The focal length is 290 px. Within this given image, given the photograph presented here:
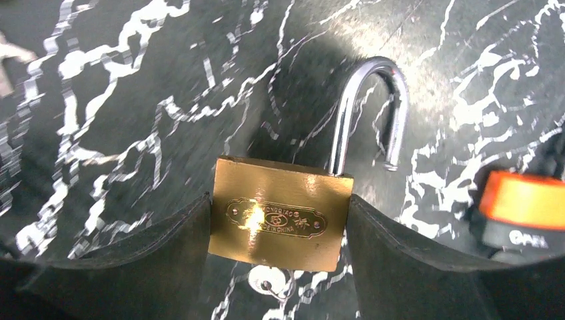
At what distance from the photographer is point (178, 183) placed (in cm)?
21.3

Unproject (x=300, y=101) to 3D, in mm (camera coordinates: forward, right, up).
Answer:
(179, 11, 38)

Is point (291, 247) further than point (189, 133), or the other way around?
point (189, 133)

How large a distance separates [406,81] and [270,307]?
0.661 feet

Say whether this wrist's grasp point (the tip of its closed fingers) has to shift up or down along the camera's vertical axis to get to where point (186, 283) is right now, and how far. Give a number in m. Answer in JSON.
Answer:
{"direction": "down", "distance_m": 0.026}

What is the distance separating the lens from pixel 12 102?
21.0 cm

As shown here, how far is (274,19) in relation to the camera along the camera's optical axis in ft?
0.54

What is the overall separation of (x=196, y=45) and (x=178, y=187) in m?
0.10

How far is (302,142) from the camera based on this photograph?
0.617 ft

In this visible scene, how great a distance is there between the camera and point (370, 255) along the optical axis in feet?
0.34

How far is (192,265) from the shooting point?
0.11m

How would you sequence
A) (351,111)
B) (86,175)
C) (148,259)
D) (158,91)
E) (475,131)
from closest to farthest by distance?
(148,259), (351,111), (475,131), (158,91), (86,175)

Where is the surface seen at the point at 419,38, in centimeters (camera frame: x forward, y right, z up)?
(15.8, 7.5, 6.9)

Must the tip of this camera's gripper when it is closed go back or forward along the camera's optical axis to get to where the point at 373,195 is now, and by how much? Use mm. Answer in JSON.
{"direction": "forward", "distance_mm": 44}

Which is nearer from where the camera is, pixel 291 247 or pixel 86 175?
pixel 291 247

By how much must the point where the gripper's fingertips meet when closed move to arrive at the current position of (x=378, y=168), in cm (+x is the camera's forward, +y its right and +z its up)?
(3.7, 7.0, 1.4)

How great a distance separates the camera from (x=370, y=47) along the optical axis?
0.536 ft

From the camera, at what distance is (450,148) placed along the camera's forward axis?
17.5cm

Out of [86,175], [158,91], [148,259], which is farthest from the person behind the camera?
[86,175]

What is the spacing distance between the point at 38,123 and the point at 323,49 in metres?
0.21

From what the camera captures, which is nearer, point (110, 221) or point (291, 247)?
point (291, 247)

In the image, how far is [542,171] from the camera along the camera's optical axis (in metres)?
0.17

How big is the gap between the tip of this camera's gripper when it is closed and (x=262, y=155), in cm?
5.2

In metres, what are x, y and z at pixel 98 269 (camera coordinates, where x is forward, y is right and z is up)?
(0.055, -0.036, -0.021)

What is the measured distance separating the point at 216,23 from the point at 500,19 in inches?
6.13

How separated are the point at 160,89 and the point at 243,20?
7.1cm

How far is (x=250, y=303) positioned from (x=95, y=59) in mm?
217
